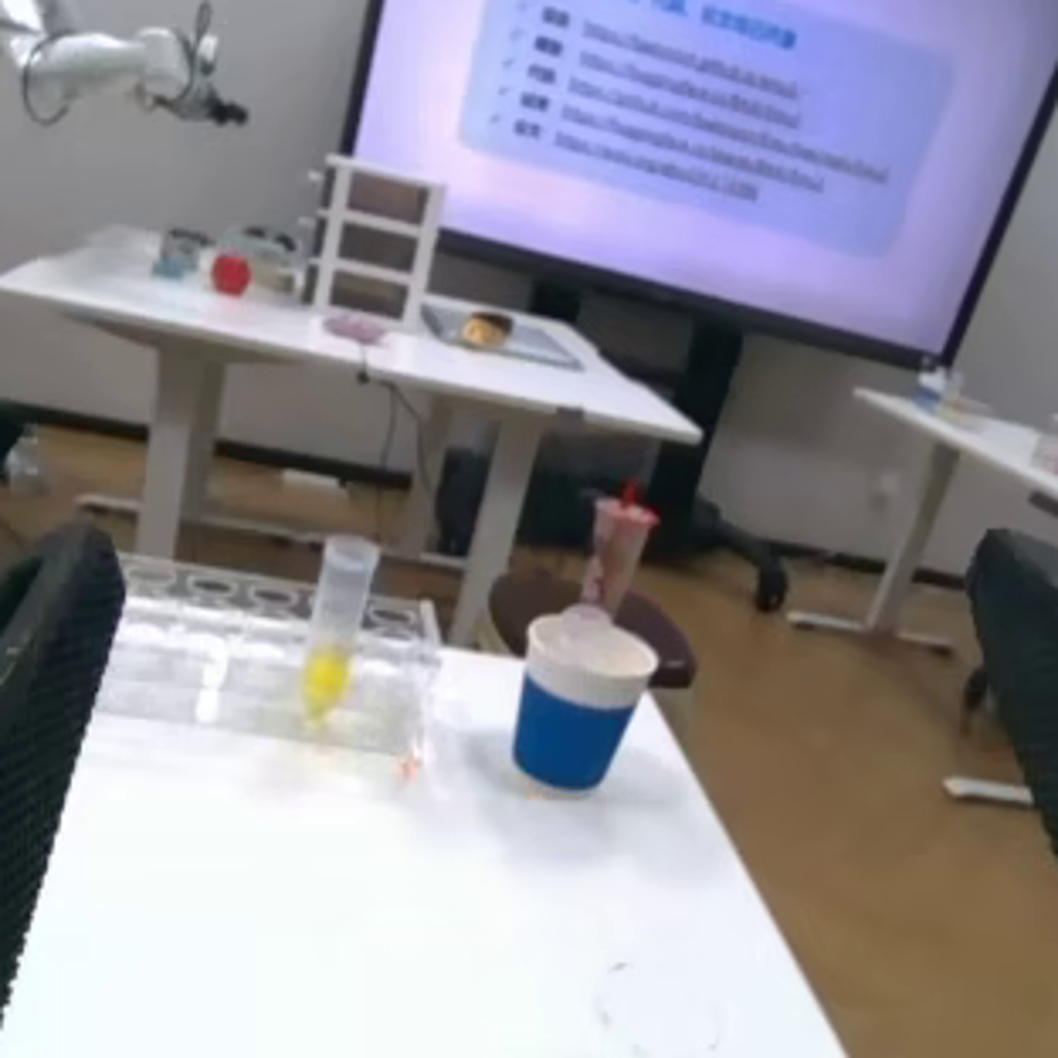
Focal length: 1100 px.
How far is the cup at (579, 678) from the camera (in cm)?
68.4
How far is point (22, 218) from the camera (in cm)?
325.7
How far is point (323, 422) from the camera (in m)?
3.630
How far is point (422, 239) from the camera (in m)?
2.124
